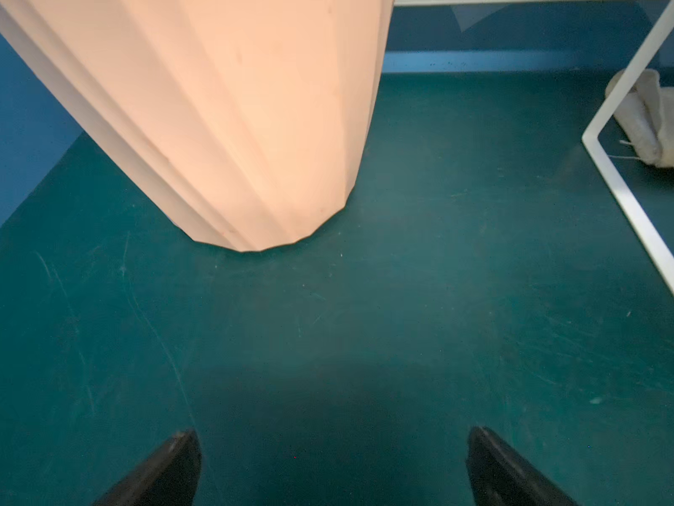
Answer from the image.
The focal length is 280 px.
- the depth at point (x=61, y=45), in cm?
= 7.4
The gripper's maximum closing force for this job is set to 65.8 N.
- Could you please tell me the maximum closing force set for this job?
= The maximum closing force is set to 65.8 N.
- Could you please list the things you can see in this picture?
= I can see a ribbed peach object that looks like a flowerpot, a scuffed dark green surface, a white bent frame or line, a greyish-white cloth item that looks like a glove, and two dark gripper tips.
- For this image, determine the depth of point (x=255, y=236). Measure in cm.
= 15.5
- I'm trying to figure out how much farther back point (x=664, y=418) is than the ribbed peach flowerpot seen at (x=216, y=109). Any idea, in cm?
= 3.7
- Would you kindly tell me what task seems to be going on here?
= The gripper seems to be near a ribbed peach pot-like object, perhaps to handle it, but the exact task isn't clear.
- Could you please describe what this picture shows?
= A ribbed peach pot-like object stands out at the upper left over a scratched dark green surface, with blue areas behind, a white bent strip and greyish-white cloth at the right, and two dark gripper tips at the bottom.
